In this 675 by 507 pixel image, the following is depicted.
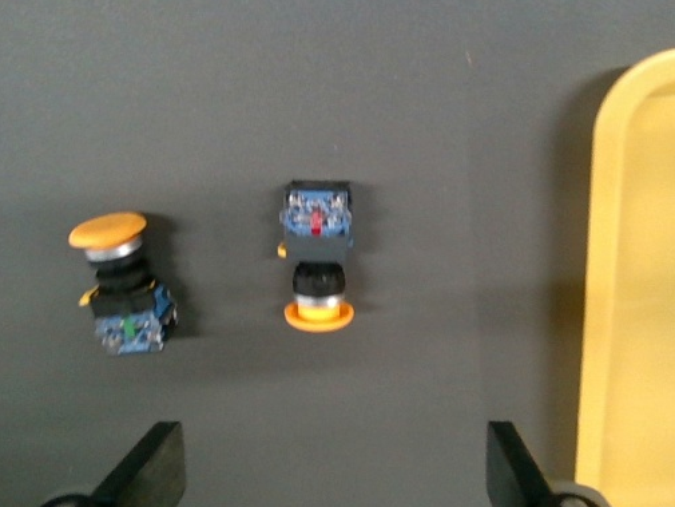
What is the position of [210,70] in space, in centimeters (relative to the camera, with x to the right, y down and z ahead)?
(-6.6, -9.5, 27.2)

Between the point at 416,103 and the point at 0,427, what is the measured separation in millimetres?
351

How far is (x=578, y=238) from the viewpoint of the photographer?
0.947 feet

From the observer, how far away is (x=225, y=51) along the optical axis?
0.880ft

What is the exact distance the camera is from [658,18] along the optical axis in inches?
9.75

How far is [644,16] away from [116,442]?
40.9cm

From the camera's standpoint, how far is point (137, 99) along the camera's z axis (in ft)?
0.918

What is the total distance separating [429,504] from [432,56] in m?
0.300

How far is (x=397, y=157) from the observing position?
0.923 ft

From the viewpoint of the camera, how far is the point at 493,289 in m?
0.304

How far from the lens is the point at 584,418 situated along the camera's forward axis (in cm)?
29.6

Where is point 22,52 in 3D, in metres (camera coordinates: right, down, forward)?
(-0.164, -0.104, 0.275)

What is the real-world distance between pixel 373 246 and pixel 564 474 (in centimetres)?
21.3

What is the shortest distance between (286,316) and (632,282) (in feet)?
0.658

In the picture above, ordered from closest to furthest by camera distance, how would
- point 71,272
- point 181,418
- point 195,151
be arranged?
point 195,151, point 71,272, point 181,418

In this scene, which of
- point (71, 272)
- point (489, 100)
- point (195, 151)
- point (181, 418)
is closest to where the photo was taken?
point (489, 100)

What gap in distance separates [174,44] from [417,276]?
18.2 cm

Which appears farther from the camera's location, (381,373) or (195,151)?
(381,373)

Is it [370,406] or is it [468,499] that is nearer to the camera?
[370,406]

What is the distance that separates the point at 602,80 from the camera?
0.259 metres

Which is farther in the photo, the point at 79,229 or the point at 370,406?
the point at 370,406

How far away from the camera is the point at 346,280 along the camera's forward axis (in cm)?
30.9

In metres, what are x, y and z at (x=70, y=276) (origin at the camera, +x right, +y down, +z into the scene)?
(-0.162, 0.014, 0.320)
